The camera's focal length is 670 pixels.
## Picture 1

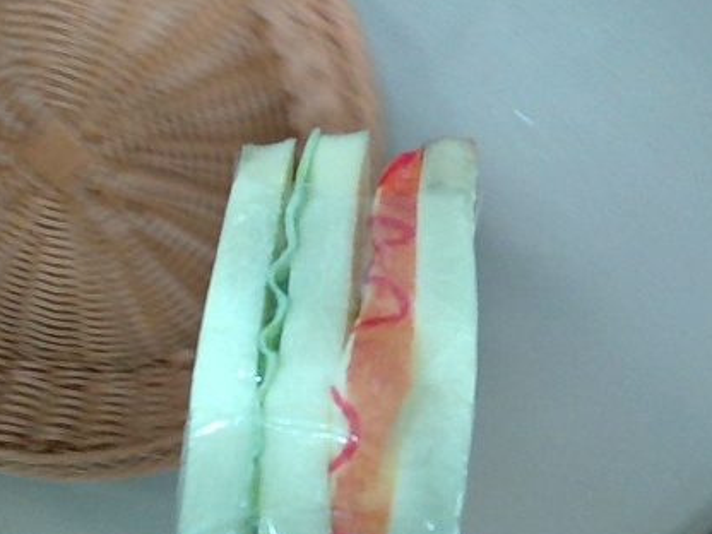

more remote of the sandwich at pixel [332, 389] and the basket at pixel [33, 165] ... the basket
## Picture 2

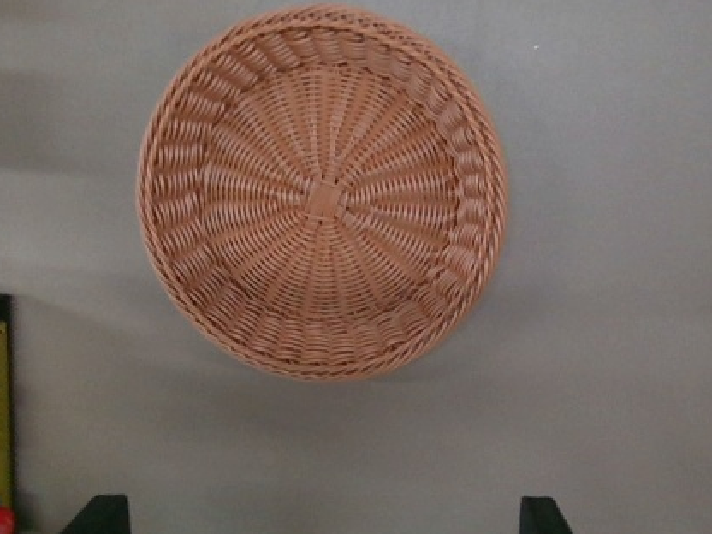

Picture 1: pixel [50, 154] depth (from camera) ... 12.4 inches
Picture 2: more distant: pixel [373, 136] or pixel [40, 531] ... pixel [40, 531]
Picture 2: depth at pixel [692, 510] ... 23.8 inches
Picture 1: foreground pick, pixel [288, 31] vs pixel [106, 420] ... pixel [288, 31]
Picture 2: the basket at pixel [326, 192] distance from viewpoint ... 22.4 inches
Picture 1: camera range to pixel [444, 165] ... 5.5 inches
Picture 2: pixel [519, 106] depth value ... 21.7 inches
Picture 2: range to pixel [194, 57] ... 20.3 inches
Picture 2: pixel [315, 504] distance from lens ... 25.0 inches
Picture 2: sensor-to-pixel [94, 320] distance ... 24.3 inches
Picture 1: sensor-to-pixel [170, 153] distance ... 12.2 inches
